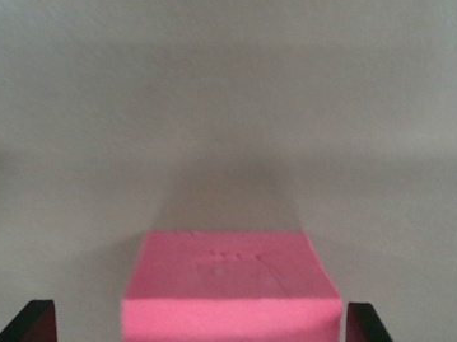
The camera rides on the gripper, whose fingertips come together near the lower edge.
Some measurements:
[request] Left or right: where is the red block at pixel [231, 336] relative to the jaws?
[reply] That's right.
